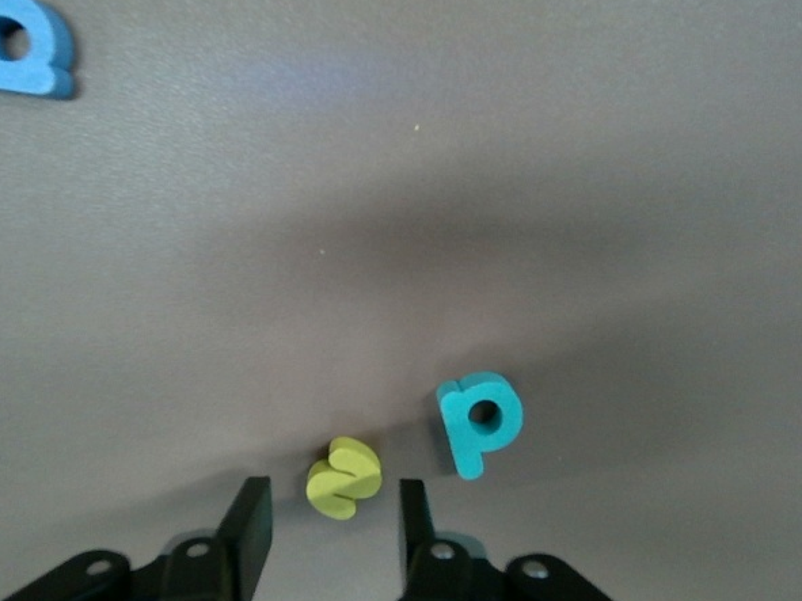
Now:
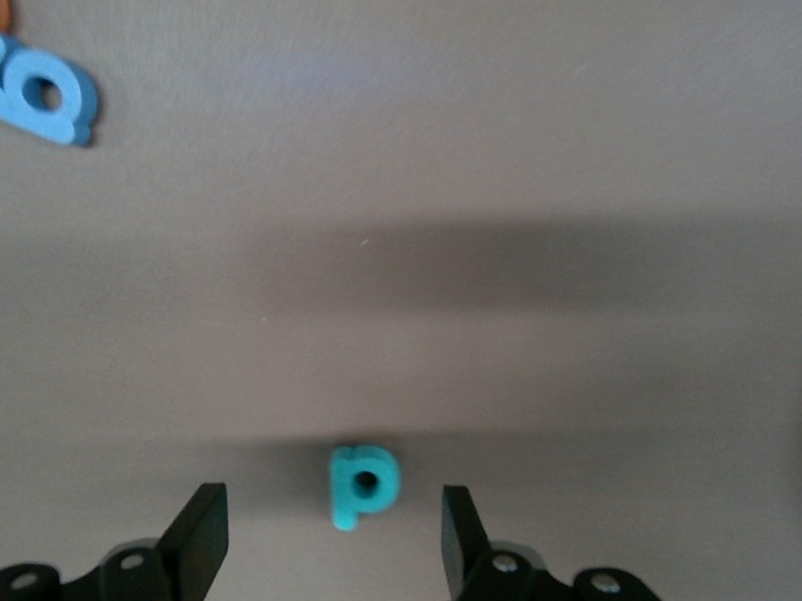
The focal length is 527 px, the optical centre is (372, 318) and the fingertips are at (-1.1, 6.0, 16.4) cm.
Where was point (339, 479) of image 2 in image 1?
[454, 417]
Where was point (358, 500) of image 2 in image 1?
[481, 438]
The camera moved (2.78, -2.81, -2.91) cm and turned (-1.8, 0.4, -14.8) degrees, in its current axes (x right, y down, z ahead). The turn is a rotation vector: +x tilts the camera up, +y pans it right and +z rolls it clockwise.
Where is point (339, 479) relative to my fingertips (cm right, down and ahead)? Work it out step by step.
In image 1: (454, 417)
Lens distortion: small
Without the rotation = (454, 417) rotated by (1.8, -0.4, 14.8) degrees = (424, 417)
Disparity in x = 424 - 339 = 85 px
Pixels from centre = 424 - 372 = 52 px
Depth = (focal length * move right - pixels from centre * move ahead) / disparity = (527 * 2.78 - 52 * (-2.91)) / 85 = (1465.06 - (-151.32)) / 85 = 1616.38 / 85 = 19.0 cm
Right of the camera = (x - centre x) * depth / focal length = (339 - 372) * 19.0 / 527 = -1.2 cm
Down from the camera = (y - centre y) * depth / focal length = (479 - 318) * 19.0 / 527 = 5.8 cm
Offset = (right, down, depth) - fingertips = (-1.2, 5.8, 19.0) - (-1.1, 6.0, 16.4) = (-0.1, -0.2, 2.6) cm
Between the fingers? no
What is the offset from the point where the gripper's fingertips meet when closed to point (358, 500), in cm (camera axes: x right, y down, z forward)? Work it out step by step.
In image 1: (481, 438)
Lens distortion: small
Without the rotation = (481, 438) rotated by (1.8, -0.4, 14.8) degrees = (445, 444)
Disparity in x = 445 - 358 = 87 px
Pixels from centre = 445 - 372 = 73 px
Depth = (focal length * move right - pixels from centre * move ahead) / disparity = (527 * 2.78 - 73 * (-2.91)) / 87 = (1465.06 - (-212.43)) / 87 = 1677.49 / 87 = 19.3 cm
Right of the camera = (x - centre x) * depth / focal length = (358 - 372) * 19.3 / 527 = -0.5 cm
Down from the camera = (y - centre y) * depth / focal length = (500 - 318) * 19.3 / 527 = 6.7 cm
Offset = (right, down, depth) - fingertips = (-0.5, 6.7, 19.3) - (-1.1, 6.0, 16.4) = (0.6, 0.7, 2.9) cm
Between the fingers? no
